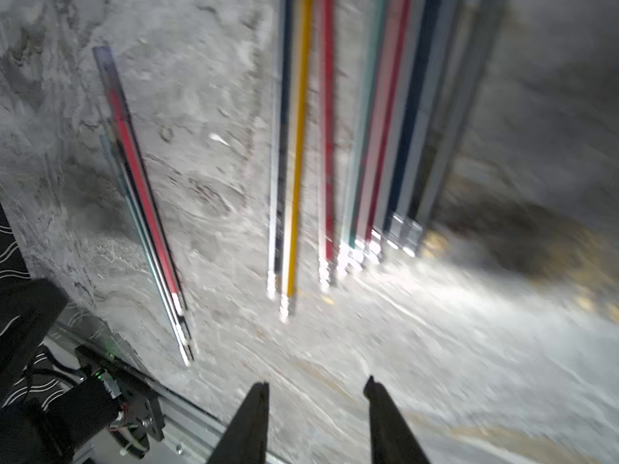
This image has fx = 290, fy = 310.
Between the surface at (85,251) and the surface at (477,440), the more distant from the lens is the surface at (85,251).
The surface at (396,23) lies at roughly 10.7 centimetres from the camera.
In the comparison between the surface at (155,291) and the surface at (436,354), the closer to the camera is the surface at (436,354).
From the lens, the surface at (52,63) is about 25.5 centimetres away.
